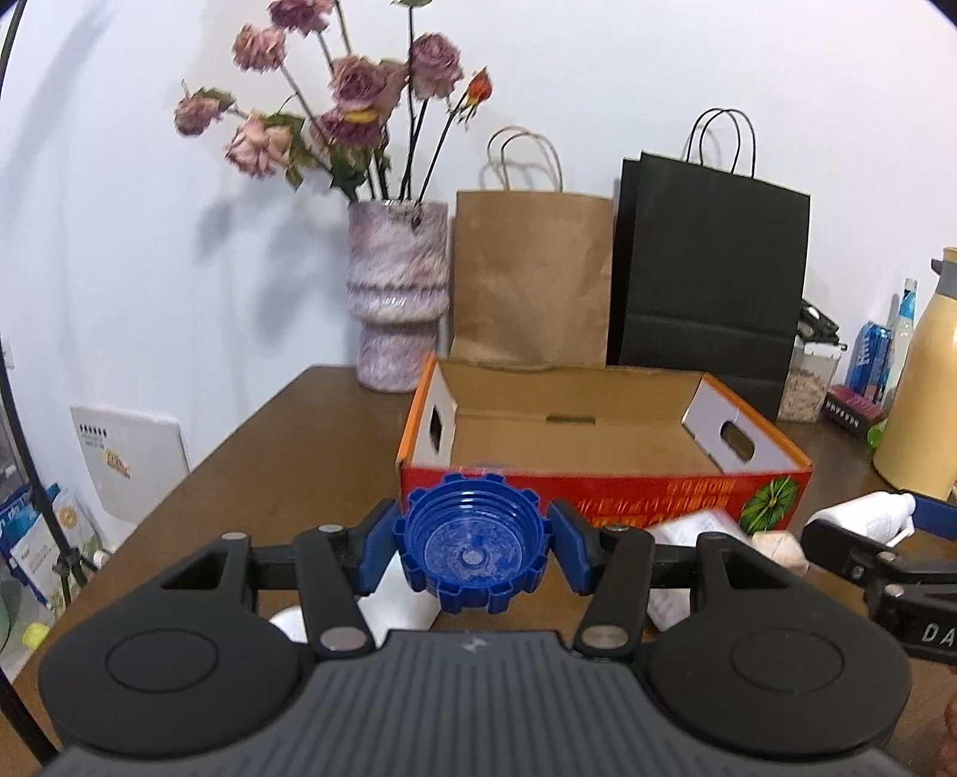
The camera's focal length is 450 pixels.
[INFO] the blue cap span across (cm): 5
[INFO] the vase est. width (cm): 13
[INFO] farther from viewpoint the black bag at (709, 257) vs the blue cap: black bag
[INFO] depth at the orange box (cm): 46
